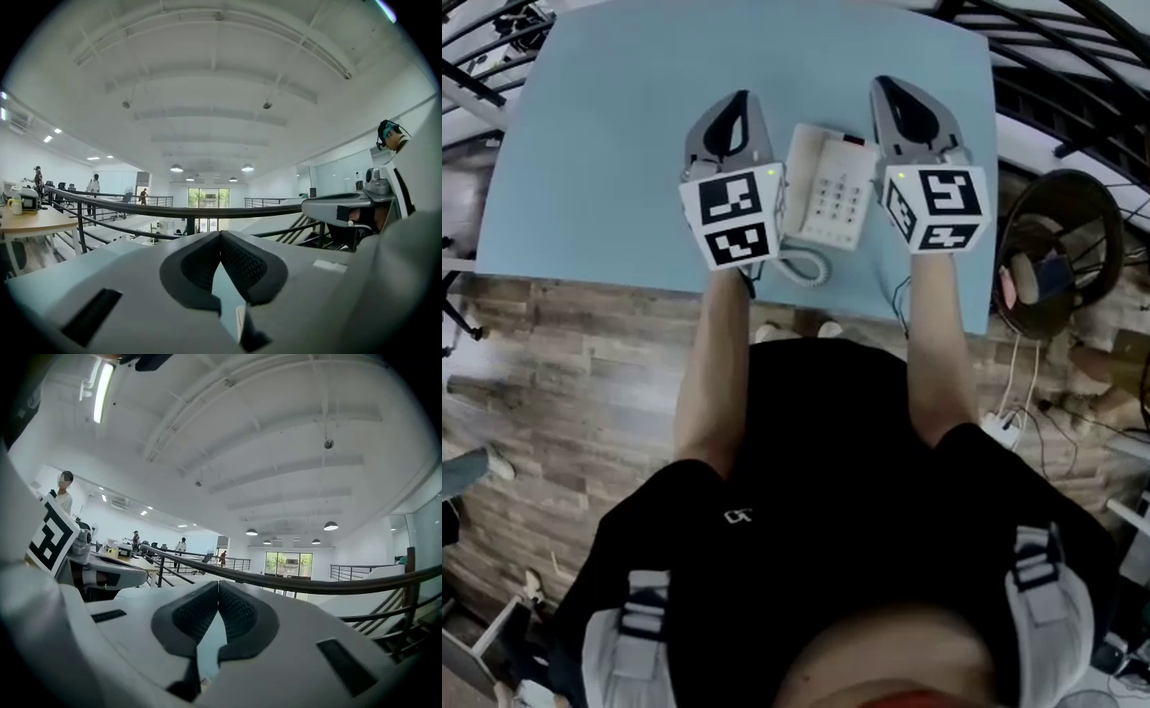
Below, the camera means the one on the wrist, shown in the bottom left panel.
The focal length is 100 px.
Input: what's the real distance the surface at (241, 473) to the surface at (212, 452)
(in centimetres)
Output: 136.6 cm
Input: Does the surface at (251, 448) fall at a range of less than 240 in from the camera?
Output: yes
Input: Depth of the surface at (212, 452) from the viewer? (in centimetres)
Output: 281.9 cm
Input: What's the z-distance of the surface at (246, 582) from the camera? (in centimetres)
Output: 74.8 cm
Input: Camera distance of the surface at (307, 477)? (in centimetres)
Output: 291.5 cm
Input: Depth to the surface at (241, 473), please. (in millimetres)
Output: 3653 mm
